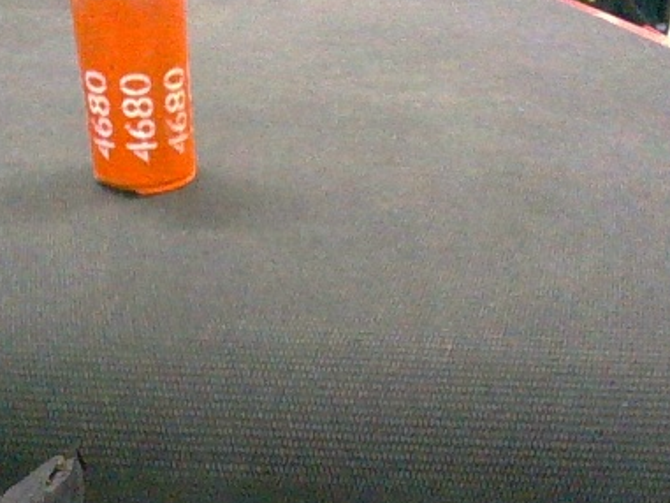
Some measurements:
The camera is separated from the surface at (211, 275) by 24.4 centimeters.
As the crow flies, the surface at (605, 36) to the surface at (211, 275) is 63.3 centimeters.
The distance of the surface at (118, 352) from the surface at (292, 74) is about 35.7 centimeters.
